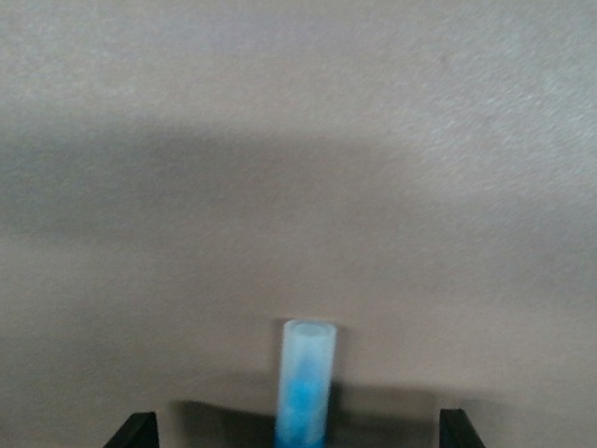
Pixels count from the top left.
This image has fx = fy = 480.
Say the depth of the slim blue marker at pixel (301, 442). Give it in centimetres. Format: JSON
Answer:
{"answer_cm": 13.6}
Tell me the distance from the camera to pixel (268, 83). Give it in centimetres. Format: JSON
Answer:
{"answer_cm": 13.3}
What distance is pixel (339, 322) from the camera at, in centimetres? Format: JSON
Answer:
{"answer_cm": 14.2}
I want to know how far pixel (407, 75) is from the camera. Give it in centimetres. Format: JSON
Answer:
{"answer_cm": 12.9}
how far away is pixel (101, 103) from the camera in this shot
Give it in centimetres. Format: JSON
Answer:
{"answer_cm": 13.8}
please estimate depth for pixel (149, 130)
Give it in centimetres. Format: JSON
Answer:
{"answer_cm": 13.8}
Not the pixel distance, the real one: how far is pixel (344, 124) from the slim blue marker at pixel (301, 442), in centimetres? Format: JSON
Answer:
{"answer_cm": 9.2}
Please tell me the depth of pixel (344, 124) as seen from the camera. Give it in centimetres. Format: JSON
Answer:
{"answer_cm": 13.2}
